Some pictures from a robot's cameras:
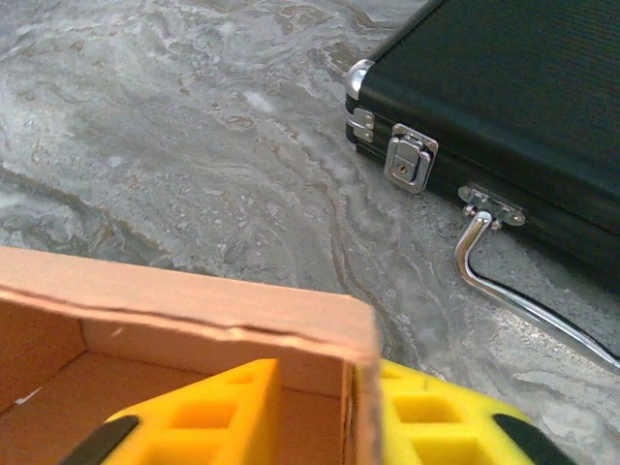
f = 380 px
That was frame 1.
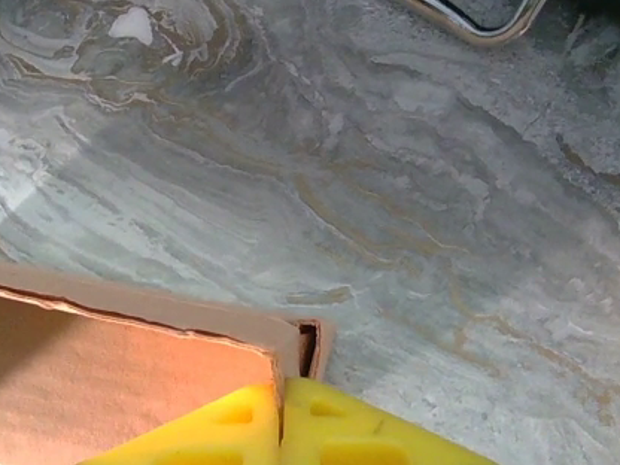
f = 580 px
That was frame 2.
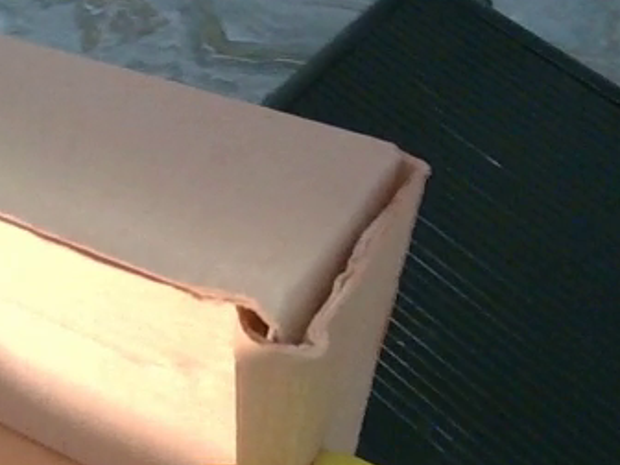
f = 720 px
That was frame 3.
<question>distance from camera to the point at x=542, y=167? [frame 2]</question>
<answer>Approximately 23.1 cm.</answer>
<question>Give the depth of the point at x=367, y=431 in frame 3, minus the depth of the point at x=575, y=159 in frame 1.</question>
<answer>8.0 cm.</answer>
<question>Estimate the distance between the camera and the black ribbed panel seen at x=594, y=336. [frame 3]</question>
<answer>Approximately 26.3 cm.</answer>
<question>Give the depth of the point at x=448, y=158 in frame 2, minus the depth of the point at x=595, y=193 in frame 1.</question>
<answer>7.5 cm.</answer>
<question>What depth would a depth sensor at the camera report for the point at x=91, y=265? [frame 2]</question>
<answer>Approximately 23.1 cm.</answer>
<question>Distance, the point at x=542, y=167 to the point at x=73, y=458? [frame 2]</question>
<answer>Approximately 19.3 cm.</answer>
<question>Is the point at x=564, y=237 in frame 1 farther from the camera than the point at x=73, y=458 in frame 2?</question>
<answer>Yes.</answer>
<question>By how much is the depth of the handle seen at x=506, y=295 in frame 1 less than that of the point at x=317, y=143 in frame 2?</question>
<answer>5.0 cm.</answer>
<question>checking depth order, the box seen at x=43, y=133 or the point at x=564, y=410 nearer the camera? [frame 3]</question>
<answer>The box seen at x=43, y=133.</answer>
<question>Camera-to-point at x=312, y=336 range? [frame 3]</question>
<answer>Approximately 7.1 cm.</answer>
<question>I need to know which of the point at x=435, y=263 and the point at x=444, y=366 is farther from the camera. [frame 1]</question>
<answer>The point at x=435, y=263.</answer>
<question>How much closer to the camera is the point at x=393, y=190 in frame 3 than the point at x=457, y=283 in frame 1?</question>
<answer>12.0 cm.</answer>
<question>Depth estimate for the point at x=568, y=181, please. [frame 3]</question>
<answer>Approximately 29.0 cm.</answer>
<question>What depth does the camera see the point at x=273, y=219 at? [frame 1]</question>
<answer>Approximately 23.5 cm.</answer>
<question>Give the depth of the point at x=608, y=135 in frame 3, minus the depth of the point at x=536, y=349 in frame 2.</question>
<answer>8.5 cm.</answer>
